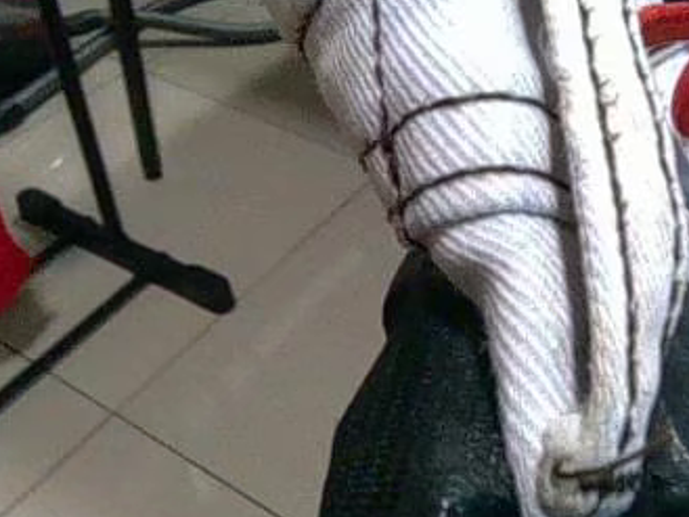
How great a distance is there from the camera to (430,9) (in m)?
0.07

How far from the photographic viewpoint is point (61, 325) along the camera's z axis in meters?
1.06

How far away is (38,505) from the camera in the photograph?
0.94 meters

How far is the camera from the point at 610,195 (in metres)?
0.06

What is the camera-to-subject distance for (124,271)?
1.11 m

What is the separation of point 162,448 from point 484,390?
935mm

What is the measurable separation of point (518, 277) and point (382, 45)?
23 mm

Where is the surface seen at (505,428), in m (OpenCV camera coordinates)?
(0.012, 0.012, 0.061)

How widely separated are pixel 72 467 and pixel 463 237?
0.96 m

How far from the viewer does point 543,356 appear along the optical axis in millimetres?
60

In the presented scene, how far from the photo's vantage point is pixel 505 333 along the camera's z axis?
0.06 m

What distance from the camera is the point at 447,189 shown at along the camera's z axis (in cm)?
6.4

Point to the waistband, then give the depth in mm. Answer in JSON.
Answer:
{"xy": [526, 210], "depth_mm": 62}

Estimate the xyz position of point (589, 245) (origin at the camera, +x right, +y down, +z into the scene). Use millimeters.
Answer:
(18, -1, 60)
